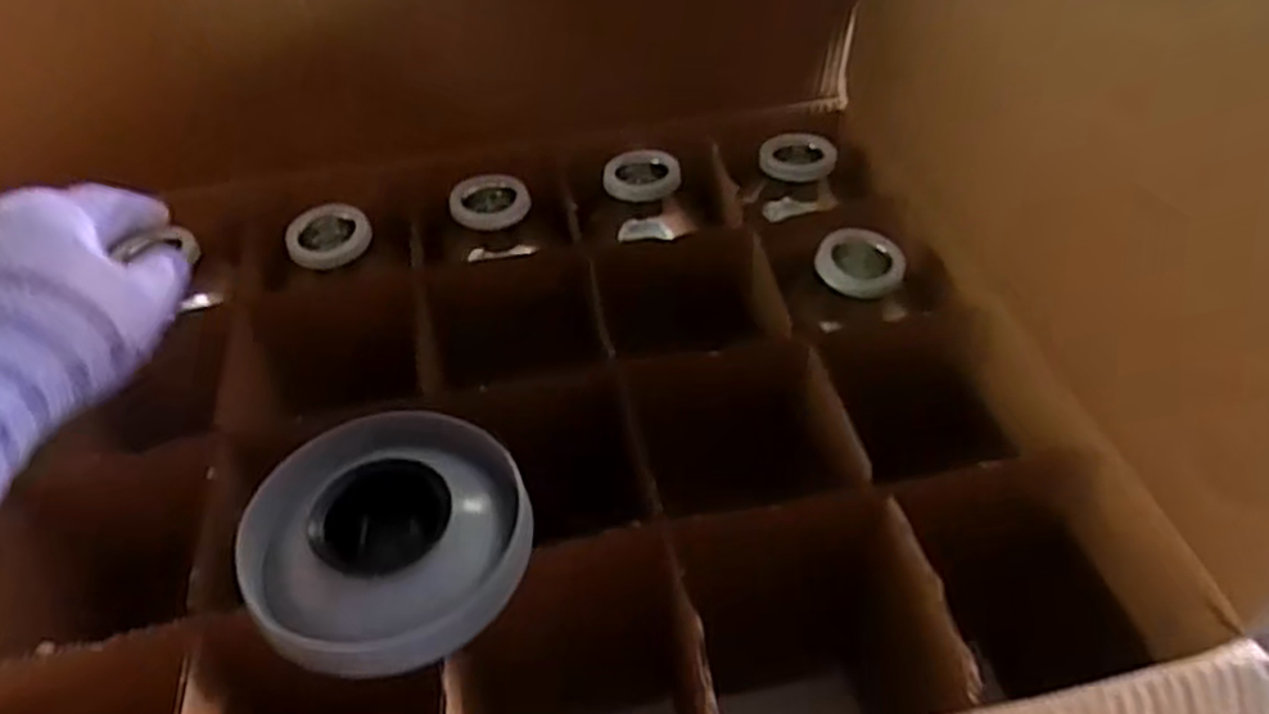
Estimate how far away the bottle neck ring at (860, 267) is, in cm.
60.9
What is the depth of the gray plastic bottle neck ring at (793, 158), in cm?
70.2
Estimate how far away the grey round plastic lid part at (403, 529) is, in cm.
43.6
